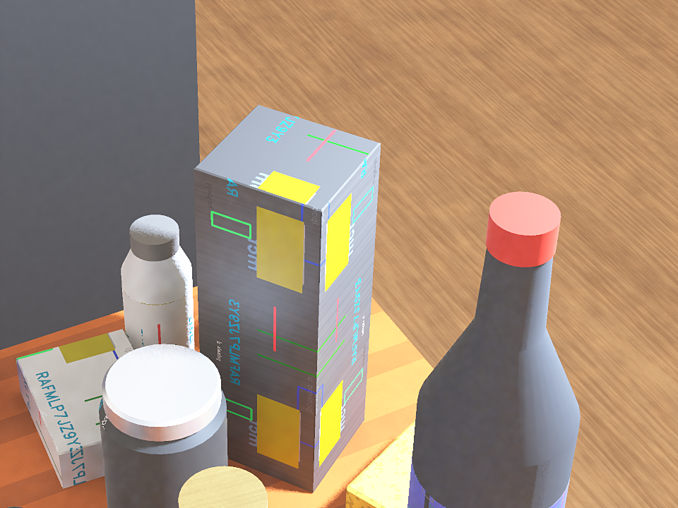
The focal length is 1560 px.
[request] How far away from the viewer does the box at <287, 288> sit?
[reply] Roughly 83.6 cm from the viewpoint.
[request] Camera distance of the jar at <159, 425>?
[reply] Close to 82.2 cm.
[request] For this image, determine the depth of point <188, 250>.
[reply] Roughly 138.3 cm from the viewpoint.
[request] Am I right that the bottle at <157, 286> is closer to the camera than point <215, 101>, or not?
[reply] Yep.
